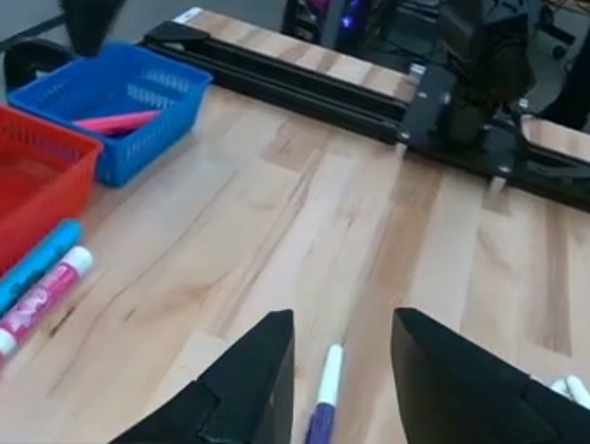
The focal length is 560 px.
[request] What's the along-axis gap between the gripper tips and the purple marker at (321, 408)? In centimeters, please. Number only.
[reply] 19.2
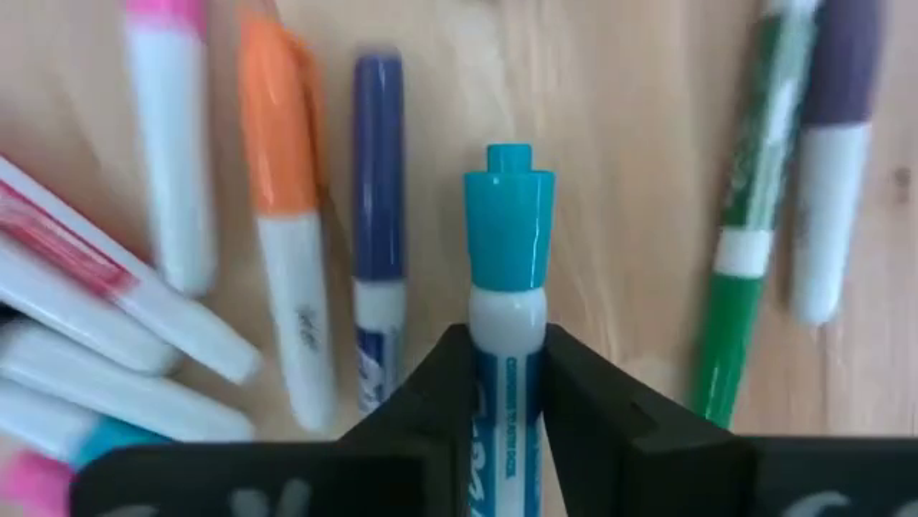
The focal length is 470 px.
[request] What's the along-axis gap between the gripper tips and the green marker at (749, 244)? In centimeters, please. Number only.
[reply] 0.9
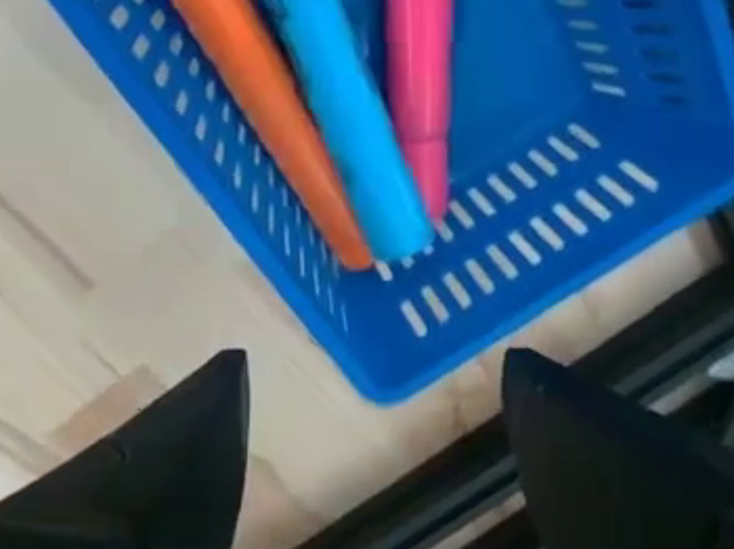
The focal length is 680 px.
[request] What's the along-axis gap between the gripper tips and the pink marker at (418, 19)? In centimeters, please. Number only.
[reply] 8.8
